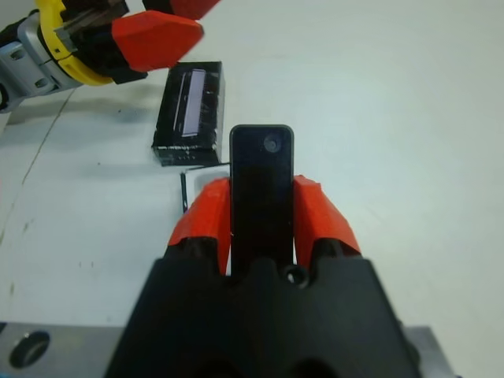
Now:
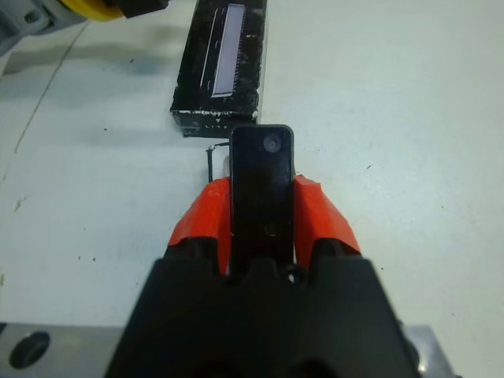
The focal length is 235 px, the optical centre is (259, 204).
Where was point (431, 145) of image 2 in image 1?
[344, 161]
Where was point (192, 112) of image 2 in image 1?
[168, 147]
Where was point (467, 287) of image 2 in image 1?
[374, 258]
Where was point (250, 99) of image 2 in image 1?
[210, 137]
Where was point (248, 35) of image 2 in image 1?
[208, 92]
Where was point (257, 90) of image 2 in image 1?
[215, 130]
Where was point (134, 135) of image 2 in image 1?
[122, 168]
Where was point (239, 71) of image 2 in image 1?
[202, 117]
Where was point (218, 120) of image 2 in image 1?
[188, 152]
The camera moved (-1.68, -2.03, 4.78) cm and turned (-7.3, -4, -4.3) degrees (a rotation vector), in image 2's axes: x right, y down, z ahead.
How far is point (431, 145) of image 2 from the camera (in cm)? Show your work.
Same point in image 1: (344, 161)
Lens distortion: small
With the camera's turn undone = (344, 161) rotated by (7.3, 4, 4.3) degrees = (370, 135)
Disparity in x = 370 − 431 = -61 px
Pixels from centre = 370 − 259 = 111 px
Depth = (focal length × move right − pixels from centre × move ahead) / disparity = (235 × (-1.68) − 111 × 4.78) / (-61) = (-394.8 − 530.58) / (-61) = -925.38 / (-61) = 15.2 cm
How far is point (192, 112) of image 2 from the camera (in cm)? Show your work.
Same point in image 1: (168, 147)
Lens distortion: small
With the camera's turn undone = (168, 147) rotated by (7.3, 4, 4.3) degrees = (189, 110)
Disparity in x = 189 − 192 = -3 px, too small to triangulate
Estimated depth ≈ 14.3 cm
